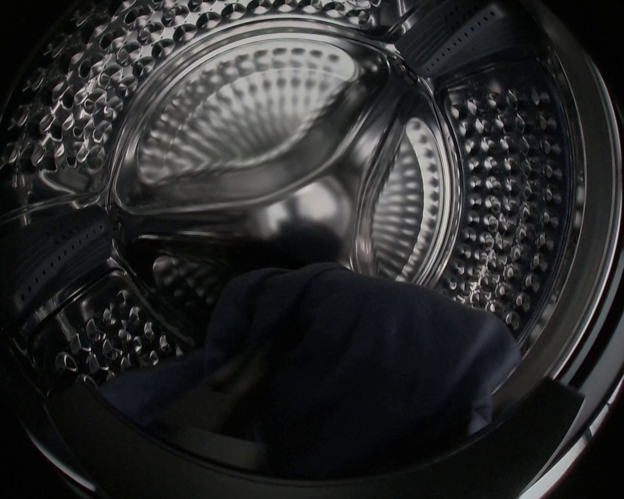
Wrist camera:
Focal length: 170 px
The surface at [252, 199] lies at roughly 14.3 cm from the camera.
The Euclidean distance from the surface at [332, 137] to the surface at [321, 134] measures 1.0 cm.
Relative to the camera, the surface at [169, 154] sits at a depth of 12.7 cm.
